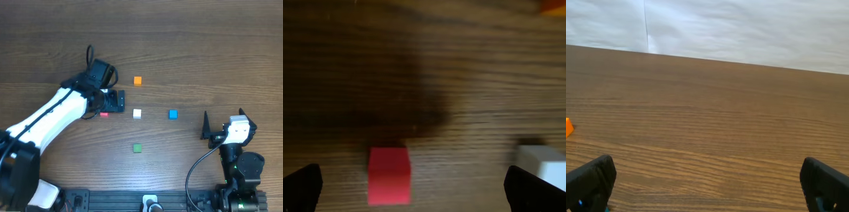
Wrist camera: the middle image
far object pixel (415, 107) vs pixel (390, 199): pixel (415, 107)
which nearer the red cube at (388, 175) or pixel (332, 147): red cube at (388, 175)
pixel (329, 182) distance from viewpoint (centimeters): 13
viewer distance to pixel (528, 153) (centimeters): 15
range to pixel (478, 105) (centimeters): 14
